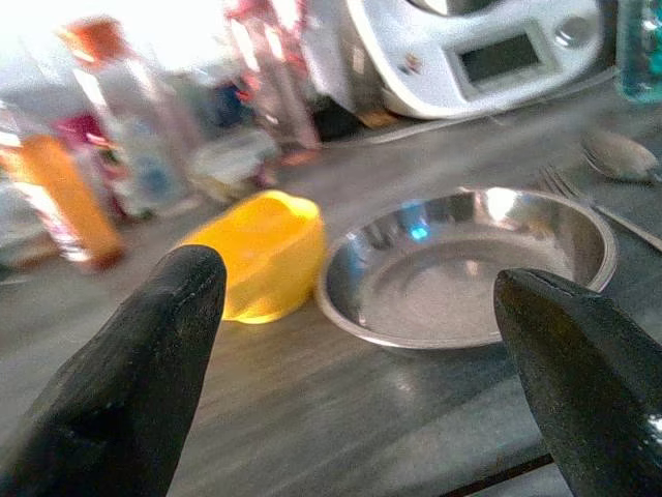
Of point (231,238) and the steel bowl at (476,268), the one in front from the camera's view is the steel bowl at (476,268).
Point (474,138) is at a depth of 50 centimeters.
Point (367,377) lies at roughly 22 centimeters from the camera.
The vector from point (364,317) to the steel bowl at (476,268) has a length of 8 centimeters.
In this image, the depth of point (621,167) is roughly 32 centimeters.
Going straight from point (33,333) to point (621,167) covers 52 centimeters.
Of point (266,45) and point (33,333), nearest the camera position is point (33,333).
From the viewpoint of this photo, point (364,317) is 25 centimeters away.
